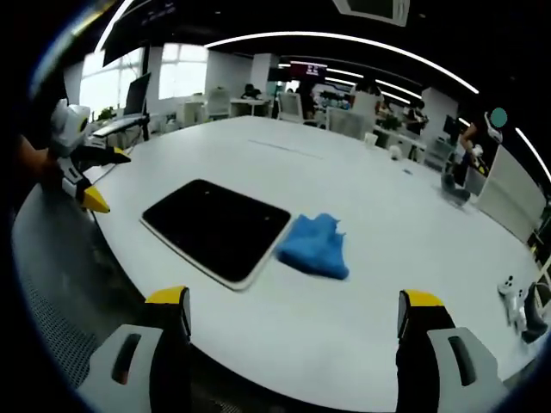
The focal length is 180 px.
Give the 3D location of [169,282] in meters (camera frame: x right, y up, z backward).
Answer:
(-0.140, -0.088, -0.172)

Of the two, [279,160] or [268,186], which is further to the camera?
[279,160]

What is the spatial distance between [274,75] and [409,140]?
317.9 cm

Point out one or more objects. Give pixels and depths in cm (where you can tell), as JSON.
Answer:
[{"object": "cleaning cloth", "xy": [315, 246], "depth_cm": 22.5}, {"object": "mirror", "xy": [217, 228]}]

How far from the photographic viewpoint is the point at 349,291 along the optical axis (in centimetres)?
20.2

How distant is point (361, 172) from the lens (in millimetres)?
541

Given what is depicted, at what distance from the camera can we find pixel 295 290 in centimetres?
19.8

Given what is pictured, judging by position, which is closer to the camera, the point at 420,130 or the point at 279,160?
the point at 279,160

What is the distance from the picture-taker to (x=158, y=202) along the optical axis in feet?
0.911

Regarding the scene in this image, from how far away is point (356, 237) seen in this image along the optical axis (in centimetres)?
28.7

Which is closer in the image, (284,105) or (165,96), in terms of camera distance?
(284,105)

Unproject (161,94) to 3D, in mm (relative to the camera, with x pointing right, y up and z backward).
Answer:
(-3243, 3026, -3155)

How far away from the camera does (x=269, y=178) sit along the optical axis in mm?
412

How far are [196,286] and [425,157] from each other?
3296 millimetres

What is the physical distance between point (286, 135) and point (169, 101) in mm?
4865

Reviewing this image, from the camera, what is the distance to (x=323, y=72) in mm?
2355

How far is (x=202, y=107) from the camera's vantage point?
3392mm

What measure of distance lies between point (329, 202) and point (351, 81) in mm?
6150
